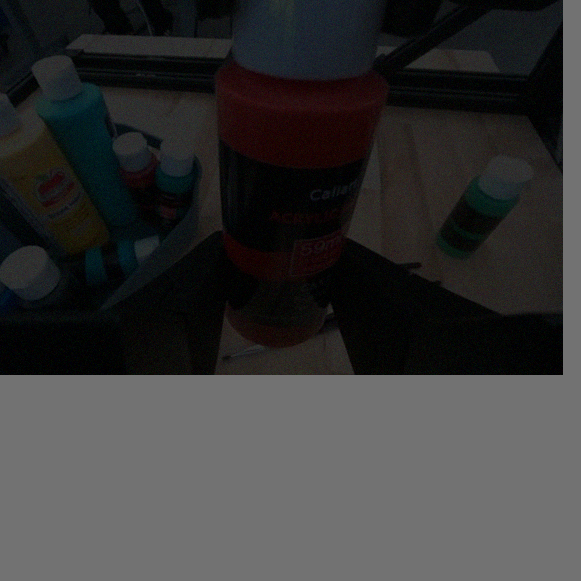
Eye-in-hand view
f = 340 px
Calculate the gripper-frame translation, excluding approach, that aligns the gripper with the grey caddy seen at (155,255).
Left: 0.080 m, then down: 0.080 m.
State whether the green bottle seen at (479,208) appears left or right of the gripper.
Right.
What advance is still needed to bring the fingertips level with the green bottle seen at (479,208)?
About 0.143 m.
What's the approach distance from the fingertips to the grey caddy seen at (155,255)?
About 0.130 m.
